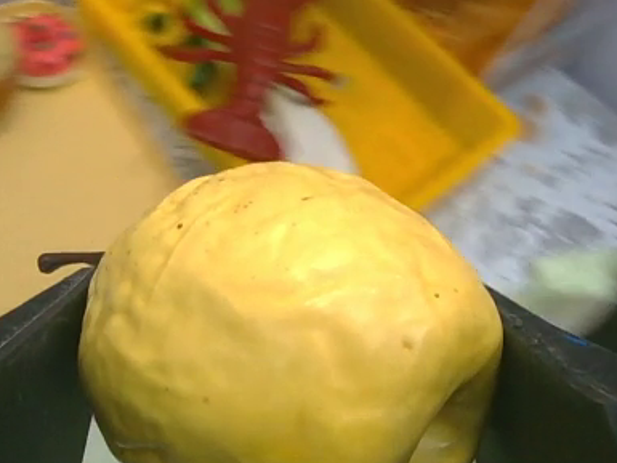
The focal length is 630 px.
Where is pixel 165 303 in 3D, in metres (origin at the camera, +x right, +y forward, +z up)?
(-0.022, 0.098, -0.011)

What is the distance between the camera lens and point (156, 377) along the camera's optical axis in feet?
0.311

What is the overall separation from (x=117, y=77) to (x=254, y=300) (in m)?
0.496

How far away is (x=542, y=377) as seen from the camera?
0.097 m

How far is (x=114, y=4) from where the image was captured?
0.516 meters

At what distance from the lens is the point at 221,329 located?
9.3cm

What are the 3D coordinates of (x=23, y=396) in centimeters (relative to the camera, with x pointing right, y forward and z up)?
(-4.5, 9.9, -2.6)

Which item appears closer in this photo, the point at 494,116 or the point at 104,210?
the point at 104,210

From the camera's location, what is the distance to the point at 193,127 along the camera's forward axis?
445 mm

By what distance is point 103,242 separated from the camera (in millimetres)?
468

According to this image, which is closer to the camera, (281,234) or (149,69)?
(281,234)

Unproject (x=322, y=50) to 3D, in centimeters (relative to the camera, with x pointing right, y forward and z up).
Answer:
(1.4, 62.5, 18.1)

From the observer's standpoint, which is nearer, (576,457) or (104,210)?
(576,457)

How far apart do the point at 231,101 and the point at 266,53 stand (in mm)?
50

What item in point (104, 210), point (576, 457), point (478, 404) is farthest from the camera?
point (104, 210)

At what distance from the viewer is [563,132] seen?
0.662 metres

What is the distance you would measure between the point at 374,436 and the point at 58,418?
0.061 meters

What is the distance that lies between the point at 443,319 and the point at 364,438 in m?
0.022

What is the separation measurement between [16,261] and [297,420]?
16.20 inches

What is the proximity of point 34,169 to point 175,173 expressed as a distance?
0.109m

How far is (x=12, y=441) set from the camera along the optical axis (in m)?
0.095

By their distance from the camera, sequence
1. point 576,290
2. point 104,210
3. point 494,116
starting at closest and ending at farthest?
point 576,290 < point 104,210 < point 494,116

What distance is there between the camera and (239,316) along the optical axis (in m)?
0.093
